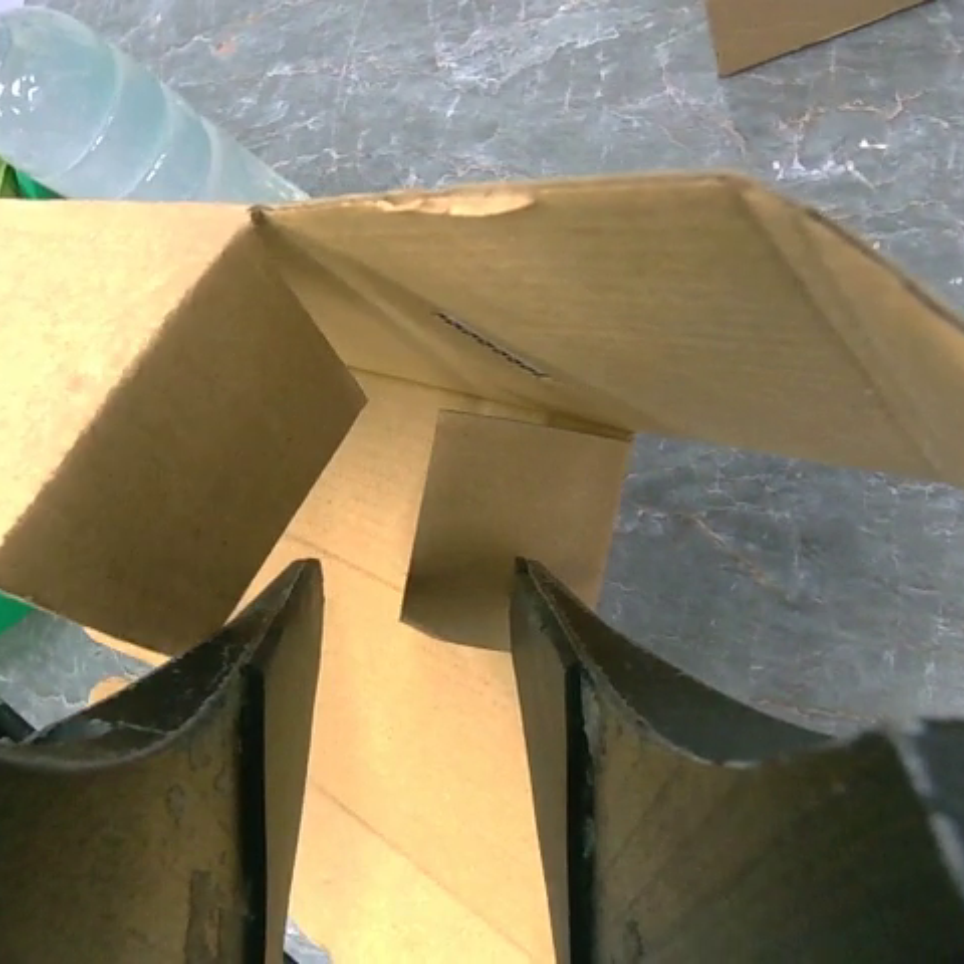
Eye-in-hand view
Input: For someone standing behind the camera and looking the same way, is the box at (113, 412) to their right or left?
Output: left
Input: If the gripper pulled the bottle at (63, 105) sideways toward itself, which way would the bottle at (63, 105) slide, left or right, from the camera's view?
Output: right
